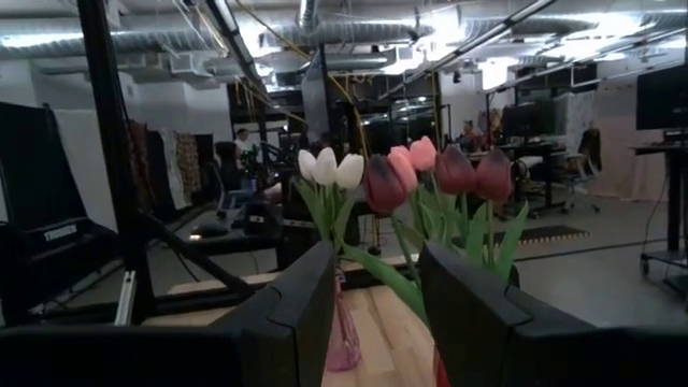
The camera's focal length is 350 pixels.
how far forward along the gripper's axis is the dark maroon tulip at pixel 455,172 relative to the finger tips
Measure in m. Roughly 0.191 meters ahead of the tips.
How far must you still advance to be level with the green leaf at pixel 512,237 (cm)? 16.7 centimeters or so.
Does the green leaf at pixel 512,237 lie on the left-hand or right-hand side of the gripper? The green leaf at pixel 512,237? right.
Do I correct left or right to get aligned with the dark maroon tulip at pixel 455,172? From what I can see, right.
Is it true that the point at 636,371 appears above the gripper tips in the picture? No.
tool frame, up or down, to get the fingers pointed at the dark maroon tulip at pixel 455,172 Go down.
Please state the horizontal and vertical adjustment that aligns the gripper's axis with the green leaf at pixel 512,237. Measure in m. Move 0.128 meters right and 0.081 meters down.
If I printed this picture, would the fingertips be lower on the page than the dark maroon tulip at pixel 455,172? Yes.
